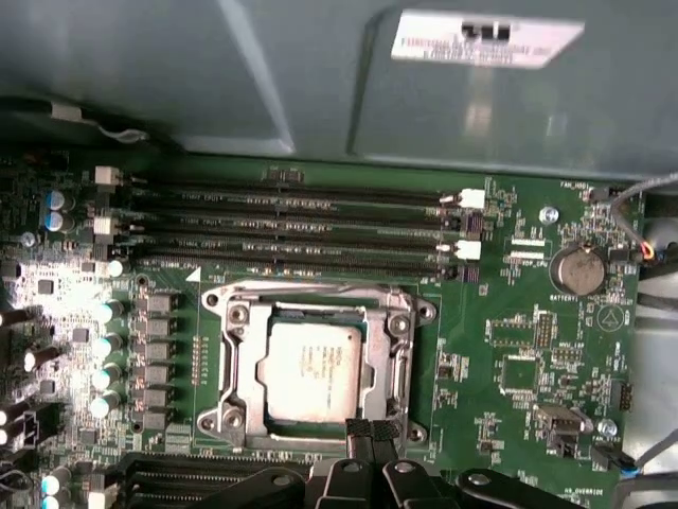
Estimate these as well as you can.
When the coin battery is moved to the cpu cover at (x=400, y=350), does it go right or left in the photo?
left
To reach the coin battery in this image, which way should the cpu cover at (x=400, y=350) go vertically?
up
is the thin locking lever left or right of the coin battery in this picture?
left
If the fingers spread to 40 millimetres, is the coin battery too wide for them?
no
